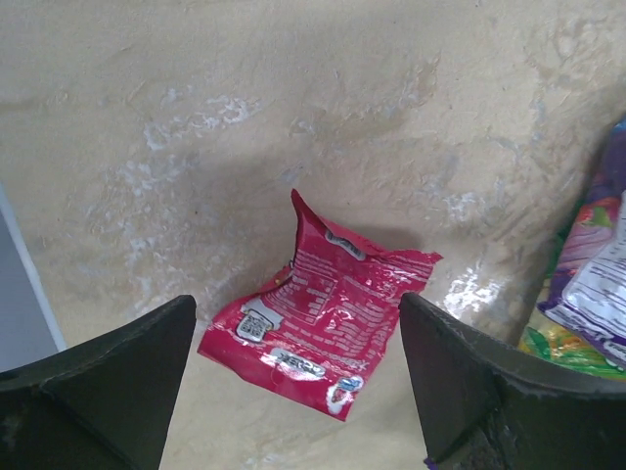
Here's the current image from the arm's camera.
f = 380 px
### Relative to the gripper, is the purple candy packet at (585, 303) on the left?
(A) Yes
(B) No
B

